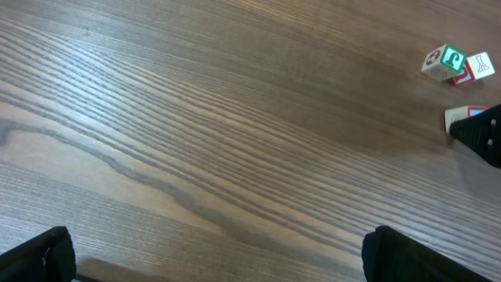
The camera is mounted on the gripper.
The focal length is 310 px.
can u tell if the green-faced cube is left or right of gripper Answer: right
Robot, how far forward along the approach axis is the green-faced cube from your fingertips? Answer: roughly 0.299 m
